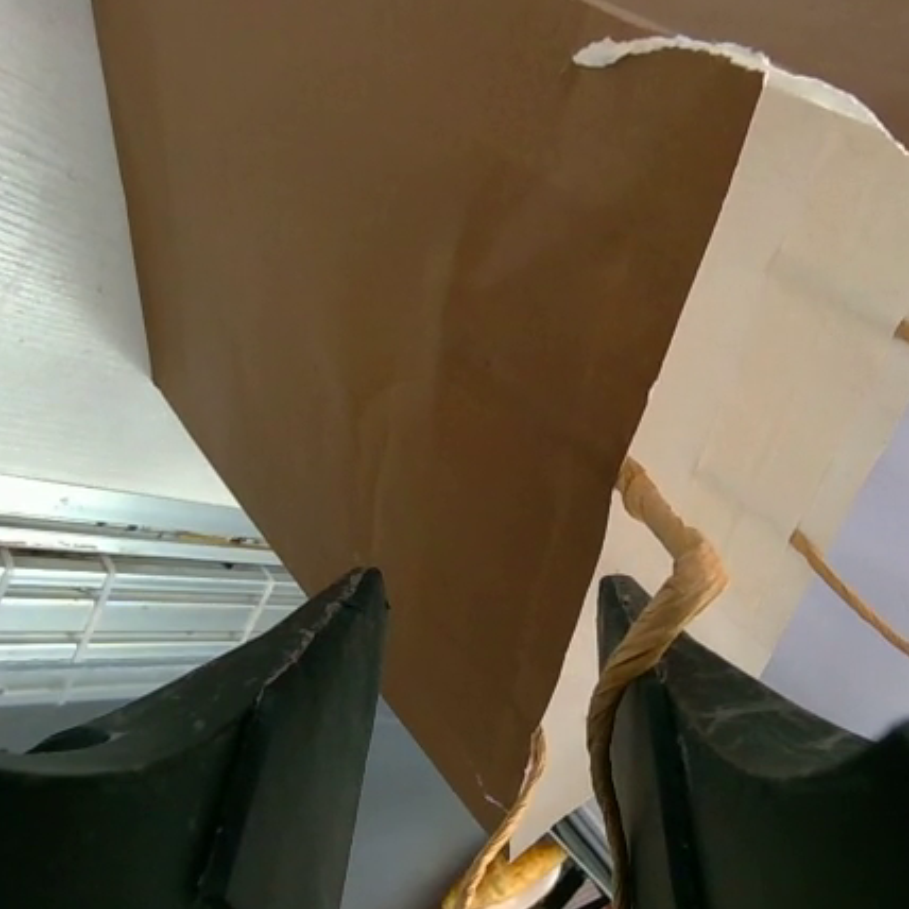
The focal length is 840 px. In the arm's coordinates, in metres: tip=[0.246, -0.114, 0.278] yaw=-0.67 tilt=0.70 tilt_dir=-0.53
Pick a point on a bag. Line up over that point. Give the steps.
Bag: at (447, 217)
Where the gripper would land: (26, 134)
Gap right in the image ≈ 0.031 m
Gap up in the image ≈ 0.041 m, ignoring height (the point only appears below the landing spot because of the viewpoint)
Image right, in the arm's axes = (cos(yaw), sin(yaw)) = (cos(-0.67), sin(-0.67)) = (0.784, -0.621)
Image up, in the arm's axes = (-sin(yaw), cos(yaw)) = (0.621, 0.784)
Move = gap right · image right + gap up · image up = 0.031 · (0.784, -0.621) + 0.041 · (0.621, 0.784) = (0.050, 0.013) m
Target = tip + move = (0.246, -0.114) + (0.050, 0.013) = (0.296, -0.101) m
Distance to move = √(0.050² + 0.013²) = 0.052 m
Lined up already (within 0.02 m)? 0.052 ≥ 0.02, so no
